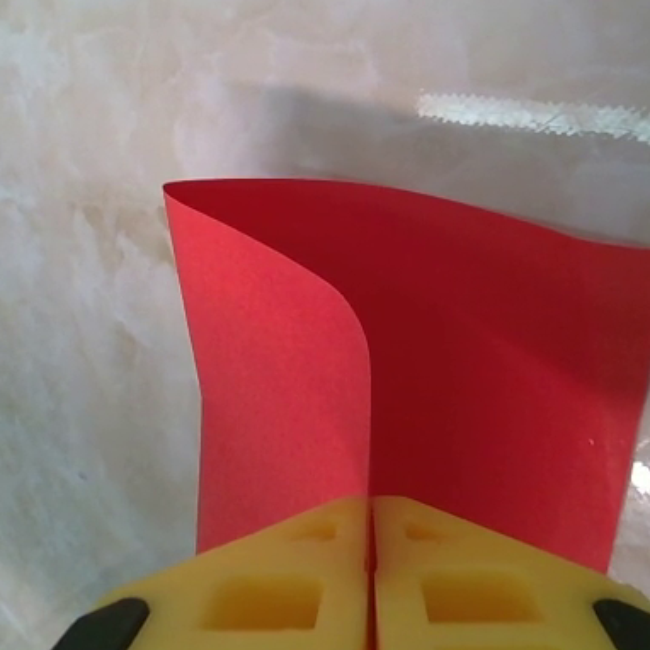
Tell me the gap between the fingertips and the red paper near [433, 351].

3.6cm

